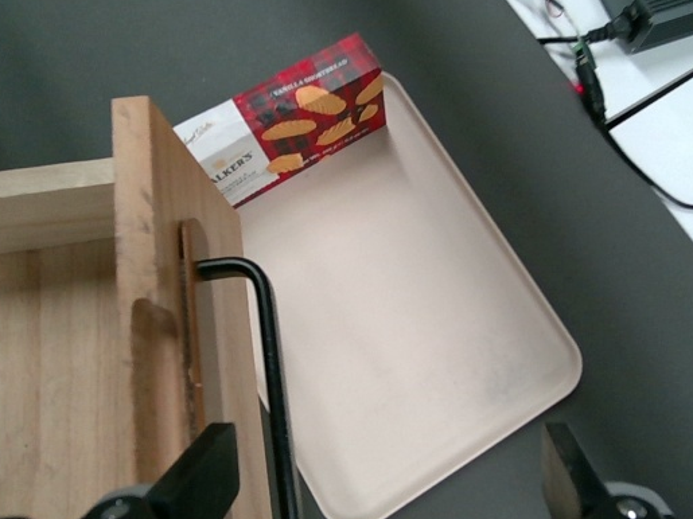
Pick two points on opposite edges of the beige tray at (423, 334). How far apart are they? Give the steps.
Real size ≈ 31.9 cm
Edge pixels: (283, 181), (470, 459)
Size in the image = sqrt((470 - 283)^2 + (459 - 181)^2) = 335 px
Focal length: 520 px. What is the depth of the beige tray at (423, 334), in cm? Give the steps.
Depth = focal length * real size / size in the image = 520 * 31.9 / 335 = 49.5 cm
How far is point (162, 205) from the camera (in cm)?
18.4
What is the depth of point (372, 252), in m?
0.51
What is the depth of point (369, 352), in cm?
48.3
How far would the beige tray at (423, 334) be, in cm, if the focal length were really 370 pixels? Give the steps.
Depth = focal length * real size / size in the image = 370 * 31.9 / 335 = 35.2 cm
